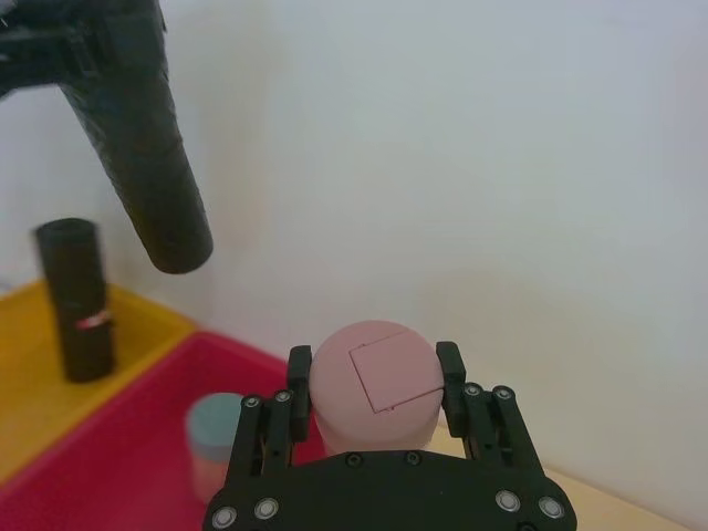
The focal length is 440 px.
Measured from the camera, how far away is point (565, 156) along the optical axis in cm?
25.2

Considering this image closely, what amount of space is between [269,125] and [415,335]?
0.22 meters

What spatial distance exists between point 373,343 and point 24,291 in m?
0.41

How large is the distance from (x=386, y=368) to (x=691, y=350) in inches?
8.71

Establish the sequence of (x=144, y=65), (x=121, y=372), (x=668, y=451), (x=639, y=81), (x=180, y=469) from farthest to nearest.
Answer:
(x=121, y=372) → (x=180, y=469) → (x=668, y=451) → (x=639, y=81) → (x=144, y=65)

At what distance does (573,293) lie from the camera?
0.926 feet

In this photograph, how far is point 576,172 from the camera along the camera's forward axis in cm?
25.3

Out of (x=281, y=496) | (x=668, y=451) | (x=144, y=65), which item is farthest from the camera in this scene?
(x=668, y=451)

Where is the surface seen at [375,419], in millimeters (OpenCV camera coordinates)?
(7, 53, 150)

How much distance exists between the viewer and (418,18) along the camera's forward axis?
254mm

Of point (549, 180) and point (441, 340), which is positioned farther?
point (441, 340)

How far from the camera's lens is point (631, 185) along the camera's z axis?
244mm

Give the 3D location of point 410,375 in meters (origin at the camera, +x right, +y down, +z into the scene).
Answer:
(0.020, 0.040, 0.159)

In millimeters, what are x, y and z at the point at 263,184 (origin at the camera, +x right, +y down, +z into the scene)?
(-74, -66, 351)

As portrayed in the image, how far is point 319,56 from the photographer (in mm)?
289

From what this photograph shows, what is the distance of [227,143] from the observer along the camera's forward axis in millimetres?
348

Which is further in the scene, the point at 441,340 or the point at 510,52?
the point at 441,340

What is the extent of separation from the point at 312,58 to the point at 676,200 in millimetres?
237

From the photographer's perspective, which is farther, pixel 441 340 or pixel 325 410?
pixel 441 340

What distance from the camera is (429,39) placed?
0.842 feet

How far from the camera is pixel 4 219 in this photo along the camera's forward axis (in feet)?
1.64

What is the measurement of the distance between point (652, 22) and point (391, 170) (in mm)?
161

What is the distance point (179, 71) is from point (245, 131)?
0.07 m
